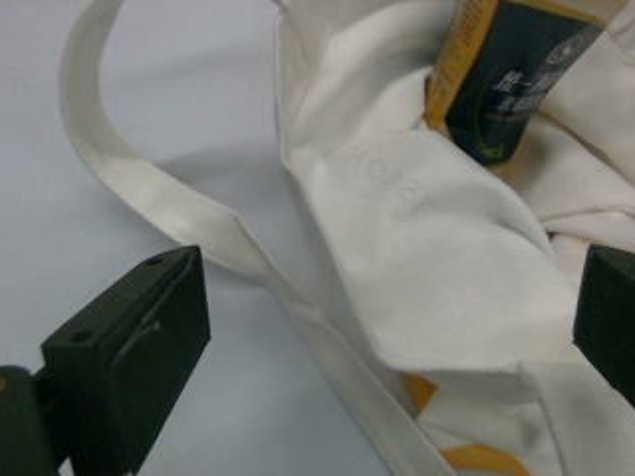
Tell me the distance between the camera and pixel x=483, y=209. Reply in plain English.
By my estimate, pixel x=483, y=209 is 0.168 m from the camera.
Please compute the straight-line distance between pixel x=582, y=445 and pixel x=483, y=209. Reply in plain English.
Taking depth into account, pixel x=582, y=445 and pixel x=483, y=209 are 0.105 m apart.
Checking: how far is pixel x=360, y=451 from pixel x=243, y=379? Reply in plain English.
The Euclidean distance from pixel x=360, y=451 to pixel x=243, y=379 measures 0.056 m.
distance camera pixel x=582, y=445
Reply in plain English.
Pixel x=582, y=445 lies at roughly 0.078 m from the camera.
What's the as-the-crow-flies distance from pixel x=364, y=348 to pixel x=540, y=66? Reply in plain English.
Measured in 3D, the distance from pixel x=364, y=348 to pixel x=540, y=66 is 0.134 m.
Estimate the camera's range to pixel x=360, y=451. Reply in plain English.
The scene depth at pixel x=360, y=451 is 0.171 m.
